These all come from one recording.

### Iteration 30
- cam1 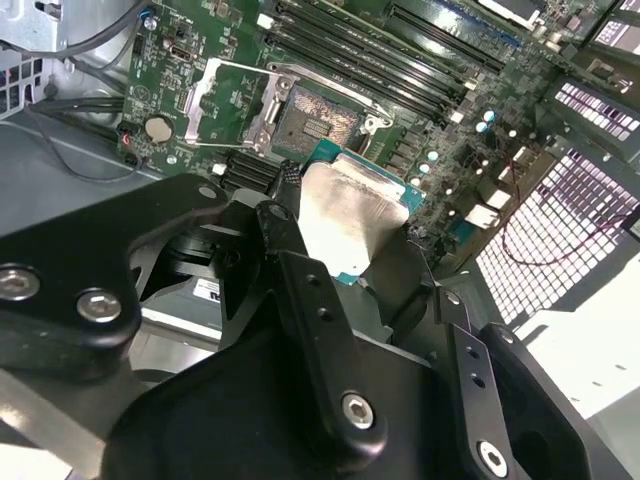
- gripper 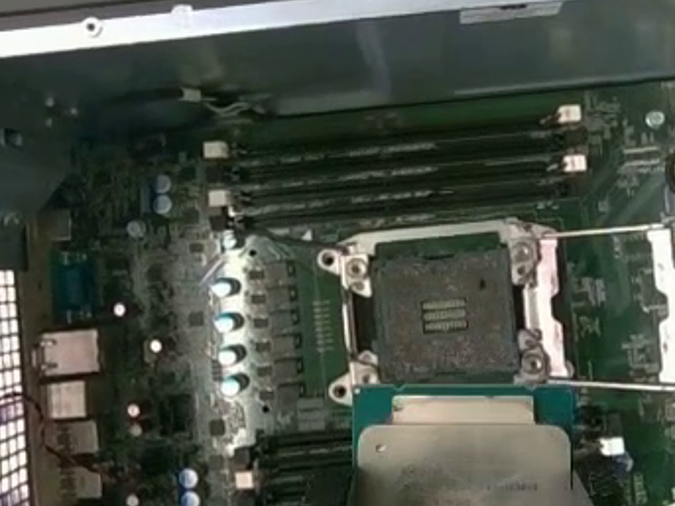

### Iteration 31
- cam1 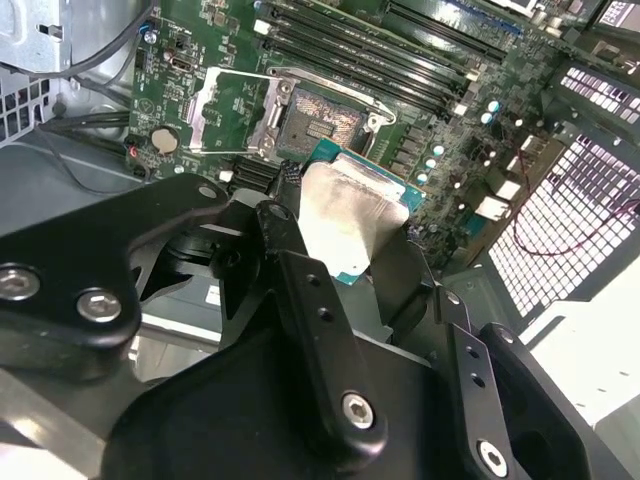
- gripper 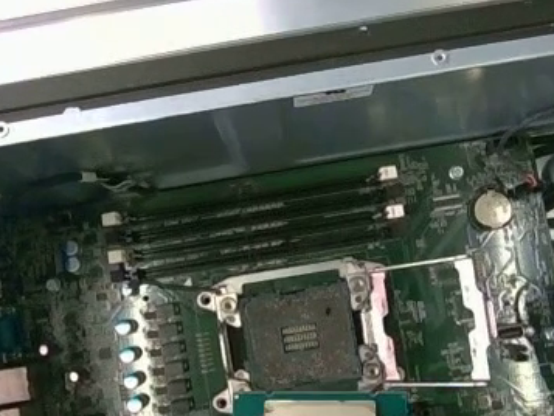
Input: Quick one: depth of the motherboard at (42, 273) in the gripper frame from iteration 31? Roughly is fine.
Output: Close to 34cm.
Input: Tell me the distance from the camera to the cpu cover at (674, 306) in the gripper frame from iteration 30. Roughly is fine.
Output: I'd say 28cm.
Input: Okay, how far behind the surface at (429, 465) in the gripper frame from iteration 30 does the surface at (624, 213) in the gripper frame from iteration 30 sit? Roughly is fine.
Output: 16cm more distance.
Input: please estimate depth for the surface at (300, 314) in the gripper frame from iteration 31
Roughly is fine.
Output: Depth: 33cm.
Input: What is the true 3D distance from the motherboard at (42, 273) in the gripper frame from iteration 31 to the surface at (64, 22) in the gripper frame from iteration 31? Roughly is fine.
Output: Approximately 15cm.
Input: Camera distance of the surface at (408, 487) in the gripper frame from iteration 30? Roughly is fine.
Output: Roughly 16cm.
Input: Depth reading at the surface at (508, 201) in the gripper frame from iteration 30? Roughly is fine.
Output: 33cm or so.
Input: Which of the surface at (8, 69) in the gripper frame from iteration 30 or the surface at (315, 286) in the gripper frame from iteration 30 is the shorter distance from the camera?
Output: That's the surface at (8, 69) in the gripper frame from iteration 30.
